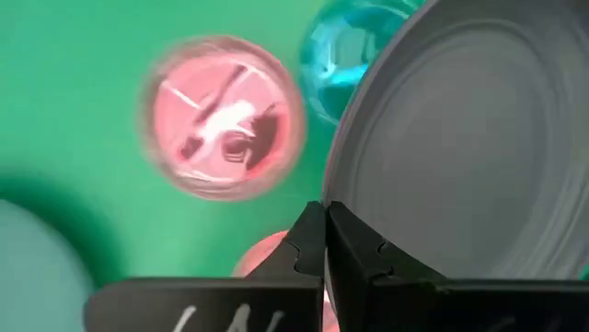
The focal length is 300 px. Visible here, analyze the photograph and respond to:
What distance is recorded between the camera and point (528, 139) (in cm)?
14.6

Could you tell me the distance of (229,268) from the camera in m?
0.32

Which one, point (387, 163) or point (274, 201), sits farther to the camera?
point (274, 201)

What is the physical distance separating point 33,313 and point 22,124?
0.629ft

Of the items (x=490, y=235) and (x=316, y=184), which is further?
(x=316, y=184)

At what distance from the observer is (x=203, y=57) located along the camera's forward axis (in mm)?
291

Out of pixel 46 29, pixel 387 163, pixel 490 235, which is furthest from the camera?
pixel 46 29

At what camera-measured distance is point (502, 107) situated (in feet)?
0.45

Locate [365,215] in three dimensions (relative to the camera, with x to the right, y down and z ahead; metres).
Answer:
(0.029, 0.019, 0.126)

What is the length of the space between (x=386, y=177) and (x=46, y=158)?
0.33 m

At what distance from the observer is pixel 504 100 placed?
0.14 m

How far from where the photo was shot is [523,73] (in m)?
0.14

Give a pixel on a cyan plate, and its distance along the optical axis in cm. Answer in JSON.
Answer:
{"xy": [345, 51], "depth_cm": 30.4}

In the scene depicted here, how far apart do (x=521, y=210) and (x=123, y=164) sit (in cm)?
33.0

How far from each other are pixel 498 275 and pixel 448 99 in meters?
0.10

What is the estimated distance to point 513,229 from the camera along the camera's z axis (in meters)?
0.16

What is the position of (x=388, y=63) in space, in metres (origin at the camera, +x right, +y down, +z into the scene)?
(0.033, -0.039, 0.108)

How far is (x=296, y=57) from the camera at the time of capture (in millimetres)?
301
